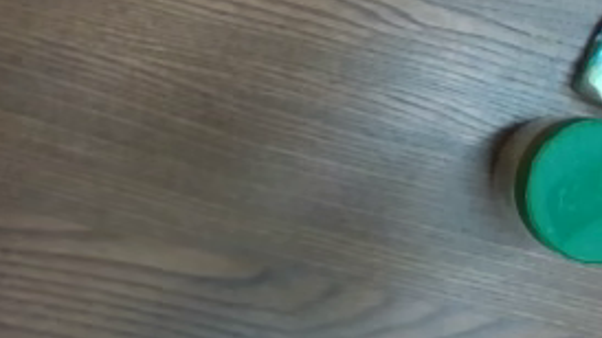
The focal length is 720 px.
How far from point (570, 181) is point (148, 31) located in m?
0.233

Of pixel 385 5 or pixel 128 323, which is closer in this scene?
pixel 385 5

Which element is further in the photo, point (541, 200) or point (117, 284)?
point (117, 284)

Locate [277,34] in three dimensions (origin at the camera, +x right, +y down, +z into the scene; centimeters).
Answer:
(-1.1, -7.3, 39.0)

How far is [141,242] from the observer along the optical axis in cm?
40.5

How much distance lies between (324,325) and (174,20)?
0.597 ft

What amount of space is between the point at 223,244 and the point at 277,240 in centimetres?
2.9

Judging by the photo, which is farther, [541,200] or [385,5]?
[385,5]

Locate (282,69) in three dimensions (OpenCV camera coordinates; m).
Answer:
(-0.008, -0.054, 0.391)

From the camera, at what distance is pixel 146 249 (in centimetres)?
40.5

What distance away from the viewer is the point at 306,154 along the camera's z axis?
0.393 metres

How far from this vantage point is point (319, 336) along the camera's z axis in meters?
0.399

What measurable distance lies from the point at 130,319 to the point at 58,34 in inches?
6.11

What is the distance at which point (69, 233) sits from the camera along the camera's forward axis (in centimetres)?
40.8

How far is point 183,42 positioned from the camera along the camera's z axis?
0.395m

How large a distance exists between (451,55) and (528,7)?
5.1 centimetres

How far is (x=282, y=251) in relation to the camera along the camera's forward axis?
15.65 inches

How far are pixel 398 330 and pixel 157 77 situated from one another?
18.8cm

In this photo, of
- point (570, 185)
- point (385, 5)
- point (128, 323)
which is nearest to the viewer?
point (570, 185)

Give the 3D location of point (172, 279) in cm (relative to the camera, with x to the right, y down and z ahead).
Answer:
(-6.6, 5.9, 40.5)

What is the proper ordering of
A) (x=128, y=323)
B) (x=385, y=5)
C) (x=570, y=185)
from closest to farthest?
(x=570, y=185), (x=385, y=5), (x=128, y=323)

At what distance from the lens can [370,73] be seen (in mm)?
386

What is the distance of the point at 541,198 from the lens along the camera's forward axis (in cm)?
29.9
